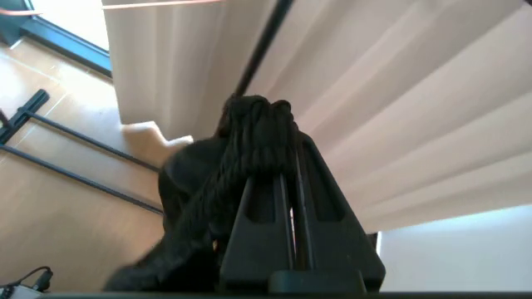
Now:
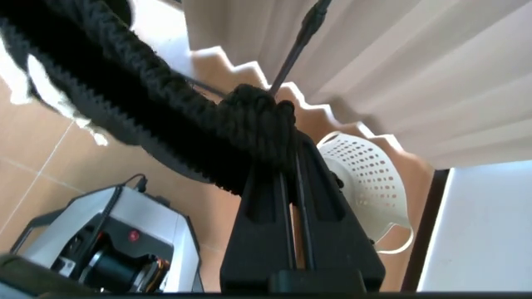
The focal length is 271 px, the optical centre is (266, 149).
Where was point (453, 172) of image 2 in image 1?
[381, 236]
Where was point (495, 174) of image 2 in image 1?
[414, 235]
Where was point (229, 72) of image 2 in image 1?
[162, 146]
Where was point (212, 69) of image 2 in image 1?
[145, 143]
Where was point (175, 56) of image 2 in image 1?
[105, 130]
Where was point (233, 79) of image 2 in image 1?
[168, 152]
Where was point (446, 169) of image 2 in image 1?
[375, 233]
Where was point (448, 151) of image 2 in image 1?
[374, 216]
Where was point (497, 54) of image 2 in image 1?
[392, 134]
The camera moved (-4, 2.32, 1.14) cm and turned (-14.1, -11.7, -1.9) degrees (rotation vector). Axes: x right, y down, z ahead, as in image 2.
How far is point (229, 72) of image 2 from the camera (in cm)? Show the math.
Same point in image 1: (162, 146)
Lens distortion: small
Without the rotation = (162, 146) rotated by (14.1, 11.7, 1.9) degrees = (221, 77)
Disparity in x = 221 - 229 = -8 px, too small to triangulate
Depth by eye: about 132.9 cm
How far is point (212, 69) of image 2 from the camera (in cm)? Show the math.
Same point in image 1: (145, 143)
Lens distortion: small
Without the rotation = (145, 143) rotated by (14.1, 11.7, 1.9) degrees = (205, 74)
Disparity in x = 205 - 212 = -7 px, too small to triangulate
Depth by eye: about 131.5 cm
